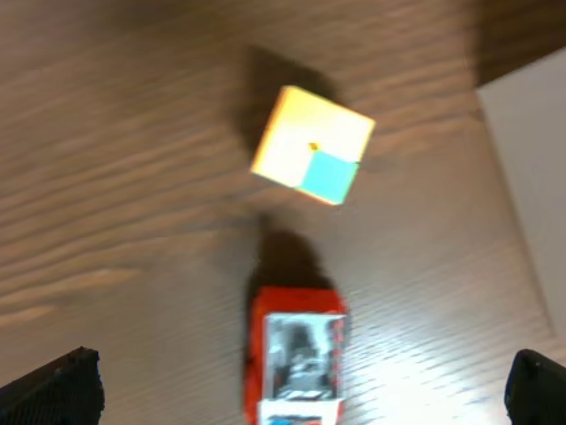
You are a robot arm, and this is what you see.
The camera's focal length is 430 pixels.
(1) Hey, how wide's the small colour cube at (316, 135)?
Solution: 5.2 cm
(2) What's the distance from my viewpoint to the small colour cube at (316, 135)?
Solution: Estimated at 22.4 cm.
